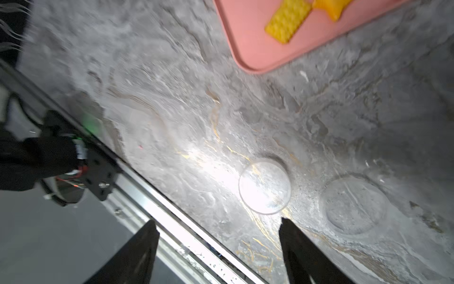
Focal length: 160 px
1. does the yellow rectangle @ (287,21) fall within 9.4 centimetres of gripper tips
No.
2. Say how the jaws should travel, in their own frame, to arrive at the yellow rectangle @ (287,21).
Right by 7.6 centimetres / up by 12.0 centimetres / forward by 15.9 centimetres.
